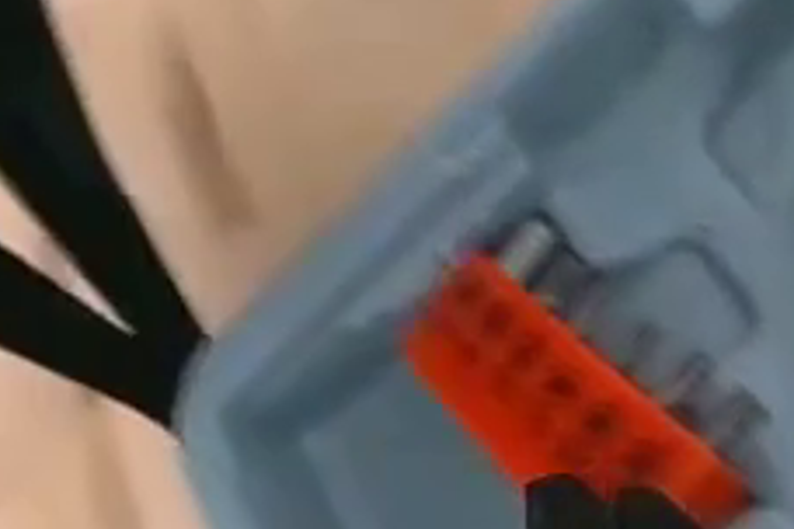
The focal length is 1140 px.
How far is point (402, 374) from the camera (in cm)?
15.6
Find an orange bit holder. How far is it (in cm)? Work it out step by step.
Position in the image: (545, 401)
Edges: (519, 481), (615, 370)
Apparent size = √((615 - 519)² + (481 - 370)²) = 147 px
Physical size ≈ 1.8 cm
Depth = focal length · physical size / apparent size = 1140 · 1.8 / 147 = 14.0 cm
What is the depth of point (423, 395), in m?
0.155
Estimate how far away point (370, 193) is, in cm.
14.7
